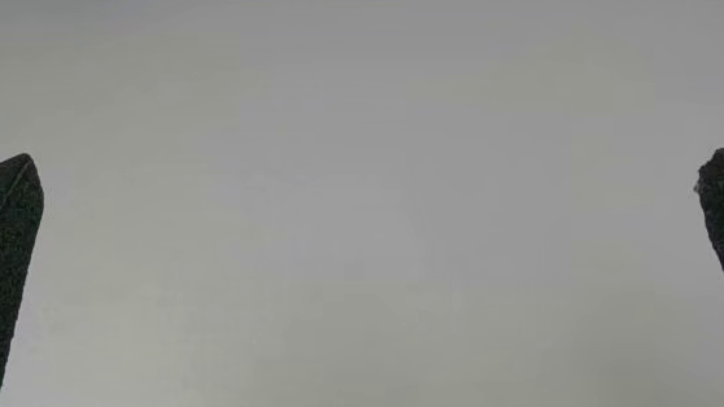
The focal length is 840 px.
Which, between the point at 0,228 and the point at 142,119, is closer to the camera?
the point at 0,228

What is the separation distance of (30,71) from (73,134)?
2.44 inches

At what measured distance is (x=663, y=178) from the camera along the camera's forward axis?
32.6 centimetres

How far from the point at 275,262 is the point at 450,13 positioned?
0.188 m

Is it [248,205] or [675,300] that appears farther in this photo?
[248,205]

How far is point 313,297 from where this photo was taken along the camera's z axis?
11.13 inches

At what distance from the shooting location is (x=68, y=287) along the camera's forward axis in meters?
0.287

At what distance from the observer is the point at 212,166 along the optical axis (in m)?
0.335

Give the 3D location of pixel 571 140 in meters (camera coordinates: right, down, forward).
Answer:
(0.084, -0.025, 0.344)

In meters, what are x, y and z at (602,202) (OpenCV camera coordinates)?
(0.088, 0.000, 0.315)

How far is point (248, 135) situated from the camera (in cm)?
35.1

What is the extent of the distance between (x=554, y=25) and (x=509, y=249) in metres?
0.159

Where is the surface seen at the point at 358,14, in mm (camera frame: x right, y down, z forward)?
(-2, -96, 426)

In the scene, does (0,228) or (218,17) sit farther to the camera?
(218,17)

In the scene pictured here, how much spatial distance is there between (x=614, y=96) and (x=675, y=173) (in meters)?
0.054

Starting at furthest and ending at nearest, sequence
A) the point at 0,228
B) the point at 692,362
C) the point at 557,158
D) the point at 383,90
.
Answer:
the point at 383,90, the point at 557,158, the point at 692,362, the point at 0,228

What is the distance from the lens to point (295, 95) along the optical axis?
1.220 feet

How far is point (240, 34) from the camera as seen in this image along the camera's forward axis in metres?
0.413

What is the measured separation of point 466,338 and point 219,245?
0.095 m

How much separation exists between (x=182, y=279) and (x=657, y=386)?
0.157 m

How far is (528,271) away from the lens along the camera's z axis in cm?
29.1

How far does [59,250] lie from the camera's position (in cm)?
30.0

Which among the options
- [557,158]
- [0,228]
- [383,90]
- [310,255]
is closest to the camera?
[0,228]
